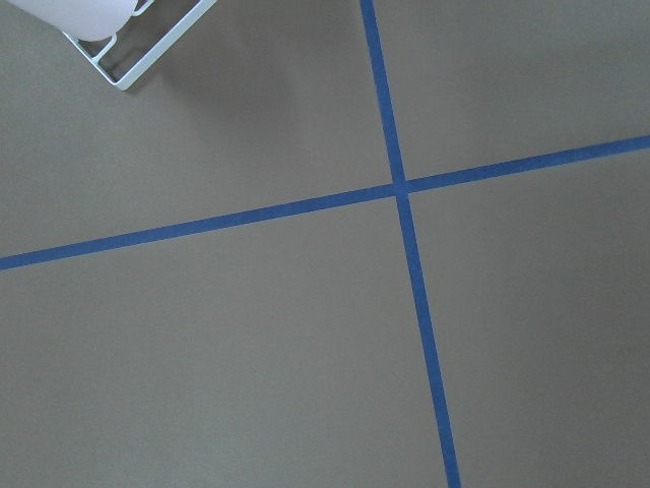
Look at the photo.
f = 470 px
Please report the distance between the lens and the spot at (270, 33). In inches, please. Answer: 14.2 inches
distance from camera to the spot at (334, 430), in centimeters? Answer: 36.7 centimeters
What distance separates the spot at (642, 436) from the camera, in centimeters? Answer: 35.1 centimeters
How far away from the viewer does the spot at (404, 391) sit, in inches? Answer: 14.3 inches
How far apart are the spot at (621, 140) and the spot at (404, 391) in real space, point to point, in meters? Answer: 0.245 meters
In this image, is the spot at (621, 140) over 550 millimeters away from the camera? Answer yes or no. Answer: no
